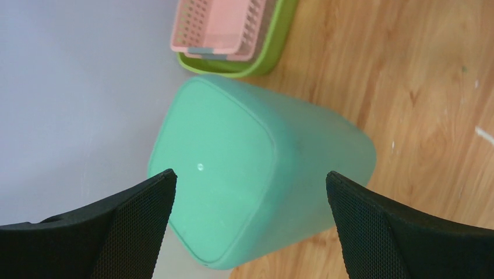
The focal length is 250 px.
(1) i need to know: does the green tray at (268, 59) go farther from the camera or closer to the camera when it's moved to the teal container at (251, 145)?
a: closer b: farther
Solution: a
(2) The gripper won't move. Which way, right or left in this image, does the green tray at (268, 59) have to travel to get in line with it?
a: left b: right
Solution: a
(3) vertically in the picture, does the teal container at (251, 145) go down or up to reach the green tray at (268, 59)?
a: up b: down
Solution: a
